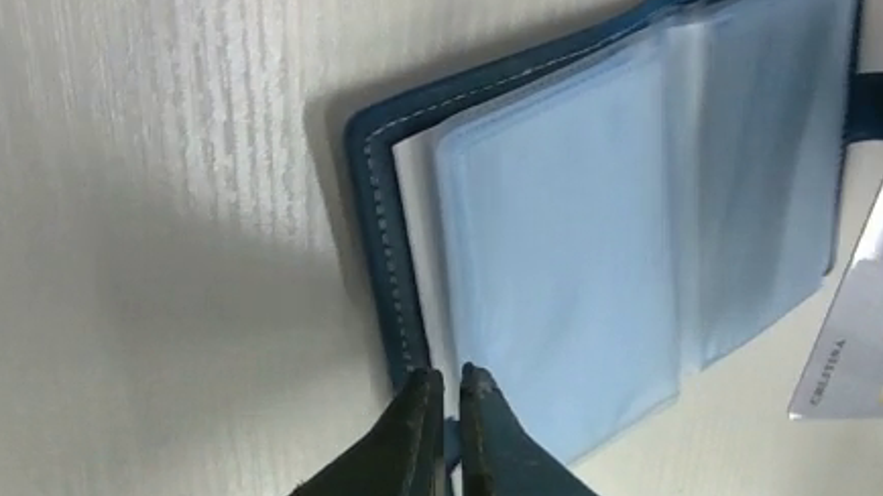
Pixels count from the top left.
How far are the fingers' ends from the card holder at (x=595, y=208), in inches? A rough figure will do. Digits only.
2

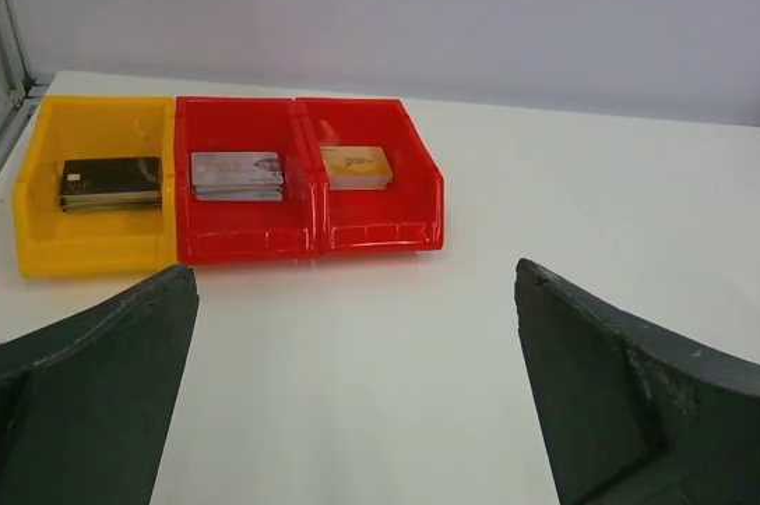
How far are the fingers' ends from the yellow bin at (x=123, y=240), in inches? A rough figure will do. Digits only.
14

